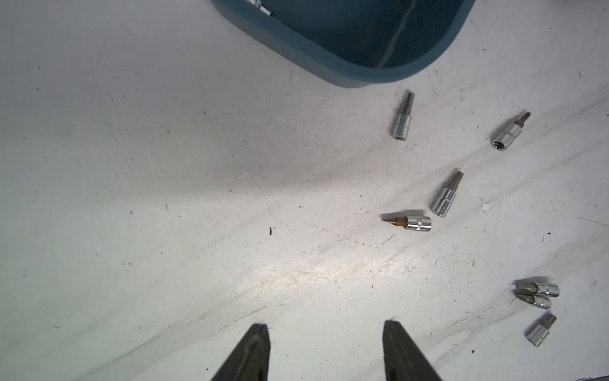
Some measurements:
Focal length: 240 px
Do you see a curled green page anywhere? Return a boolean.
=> false
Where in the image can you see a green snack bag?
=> No green snack bag in view, so I can't say.
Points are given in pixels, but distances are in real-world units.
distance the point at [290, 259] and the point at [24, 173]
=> 18.6 centimetres
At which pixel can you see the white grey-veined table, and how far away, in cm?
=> [129, 164], 17.3 centimetres
